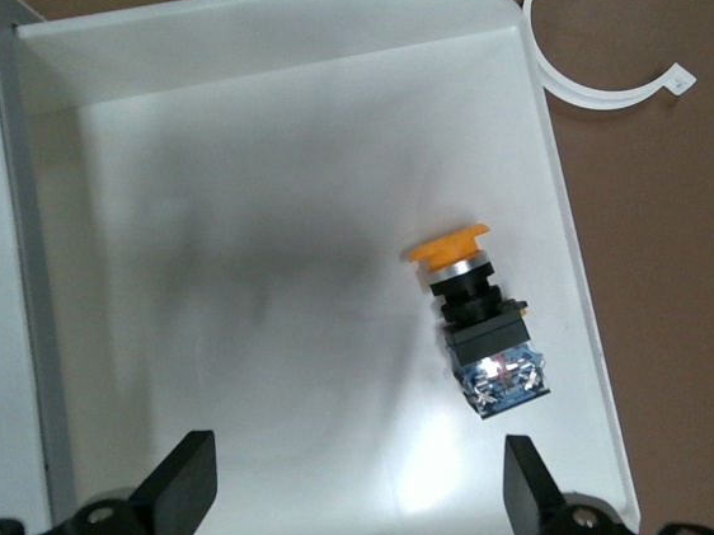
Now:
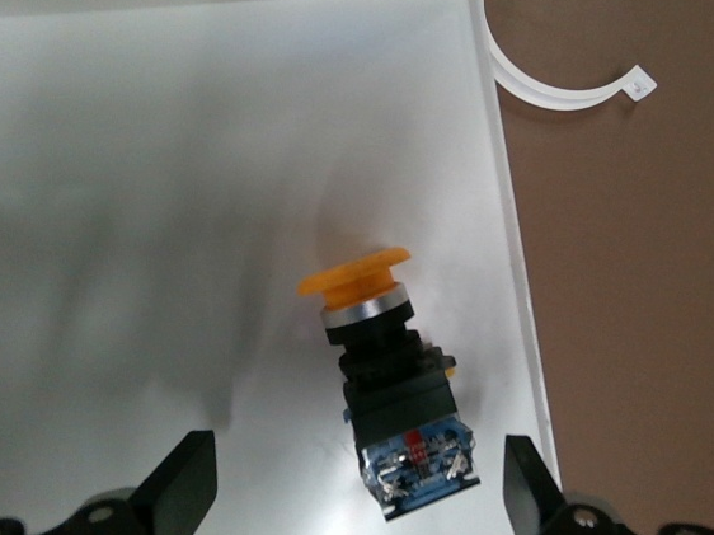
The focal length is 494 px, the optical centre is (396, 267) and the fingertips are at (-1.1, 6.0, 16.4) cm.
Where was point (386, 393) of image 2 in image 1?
[477, 328]
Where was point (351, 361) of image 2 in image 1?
[449, 307]
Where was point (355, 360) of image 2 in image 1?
[452, 305]
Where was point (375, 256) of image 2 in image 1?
[463, 230]
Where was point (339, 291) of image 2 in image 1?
[438, 256]
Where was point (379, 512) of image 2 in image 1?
[476, 413]
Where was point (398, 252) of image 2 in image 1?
[480, 227]
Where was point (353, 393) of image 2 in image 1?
[452, 329]
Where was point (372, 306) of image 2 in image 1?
[463, 266]
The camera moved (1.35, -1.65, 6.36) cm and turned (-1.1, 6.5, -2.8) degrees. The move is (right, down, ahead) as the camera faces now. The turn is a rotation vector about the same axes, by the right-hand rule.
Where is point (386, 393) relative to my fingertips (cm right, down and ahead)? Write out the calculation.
Same point in image 1: (477, 328)
Lens distortion: small
Without the rotation = (477, 328) rotated by (1.1, -6.5, 2.8) degrees = (417, 320)
Disparity in y = 320 − 393 = -73 px
Pixels from centre = 320 − 267 = 53 px
Depth = (focal length × move down − pixels from centre × move ahead) / disparity = (494 × (-1.65) − 53 × 6.36) / (-73) = (-815.1 − 337.08) / (-73) = -1152.18 / (-73) = 15.8 cm
Right of the camera = (x − centre x) × depth / focal length = (386 − 396) × 15.8 / 494 = -0.3 cm
Down from the camera = (y − centre y) × depth / focal length = (393 − 267) × 15.8 / 494 = 4.0 cm
From the fingertips = (right, down, depth) − fingertips = (-0.3, 4.0, 15.8) − (-1.1, 6.0, 16.4) = (0.8, -2.0, -0.6) cm
Between the fingers? no
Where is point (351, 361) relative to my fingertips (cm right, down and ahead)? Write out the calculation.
Same point in image 1: (449, 307)
Lens distortion: small
Without the rotation = (449, 307) rotated by (1.1, -6.5, 2.8) degrees = (391, 298)
Disparity in y = 298 − 361 = -63 px
Pixels from centre = 298 − 267 = 31 px
Depth = (focal length × move down − pixels from centre × move ahead) / disparity = (494 × (-1.65) − 31 × 6.36) / (-63) = (-815.1 − 197.16) / (-63) = -1012.26 / (-63) = 16.1 cm
Right of the camera = (x − centre x) × depth / focal length = (351 − 396) × 16.1 / 494 = -1.5 cm
Down from the camera = (y − centre y) × depth / focal length = (361 − 267) × 16.1 / 494 = 3.1 cm
From the fingertips = (right, down, depth) − fingertips = (-1.5, 3.1, 16.1) − (-1.1, 6.0, 16.4) = (-0.4, -2.9, -0.3) cm
Between the fingers? no
